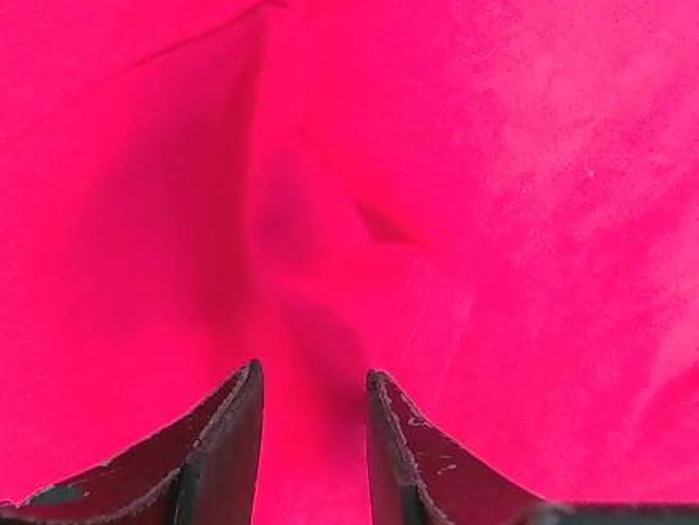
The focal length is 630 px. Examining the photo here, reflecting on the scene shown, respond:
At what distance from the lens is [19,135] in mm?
154

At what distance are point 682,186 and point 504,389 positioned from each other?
95 mm

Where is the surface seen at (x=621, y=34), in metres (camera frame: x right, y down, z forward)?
(0.085, -0.071, 0.202)

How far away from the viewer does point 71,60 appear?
15.4 cm

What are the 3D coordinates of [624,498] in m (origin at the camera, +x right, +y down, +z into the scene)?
(0.108, 0.093, 0.241)

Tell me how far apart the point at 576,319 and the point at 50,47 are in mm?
182

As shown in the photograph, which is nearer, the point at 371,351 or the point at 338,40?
the point at 338,40

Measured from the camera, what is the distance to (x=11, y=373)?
0.163 meters

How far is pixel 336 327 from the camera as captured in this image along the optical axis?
0.186 metres

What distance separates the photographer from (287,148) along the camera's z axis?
0.172m

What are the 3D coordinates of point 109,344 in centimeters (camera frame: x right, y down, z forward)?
(-6.6, 2.3, 16.9)

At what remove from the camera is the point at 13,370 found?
6.42 inches

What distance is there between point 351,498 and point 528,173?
0.395 ft

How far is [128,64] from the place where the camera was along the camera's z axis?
157mm

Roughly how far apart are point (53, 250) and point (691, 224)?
212 millimetres

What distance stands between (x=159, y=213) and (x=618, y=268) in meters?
0.156

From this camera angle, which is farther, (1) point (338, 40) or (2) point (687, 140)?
(2) point (687, 140)

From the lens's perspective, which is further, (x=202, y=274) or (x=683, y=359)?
(x=683, y=359)

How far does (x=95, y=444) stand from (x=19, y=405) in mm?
23

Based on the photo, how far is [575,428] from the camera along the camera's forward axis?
23.4 centimetres

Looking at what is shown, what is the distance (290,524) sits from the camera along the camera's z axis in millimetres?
201

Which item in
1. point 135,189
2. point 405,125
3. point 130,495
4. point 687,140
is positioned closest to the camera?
point 130,495

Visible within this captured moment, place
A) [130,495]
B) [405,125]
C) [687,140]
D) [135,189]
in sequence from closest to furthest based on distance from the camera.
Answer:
[130,495], [135,189], [405,125], [687,140]
